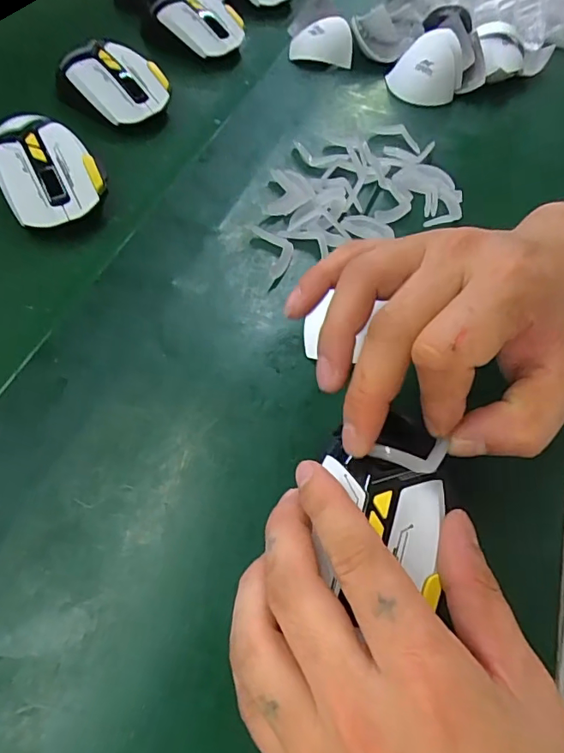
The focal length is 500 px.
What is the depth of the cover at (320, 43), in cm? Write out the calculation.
Edge pixels: (289, 45), (352, 45)
Real size: about 6.1 cm
Apparent size = 352 - 289 = 63 px
Depth = focal length * real size / apparent size = 500 * 6.1 / 63 = 48.4 cm
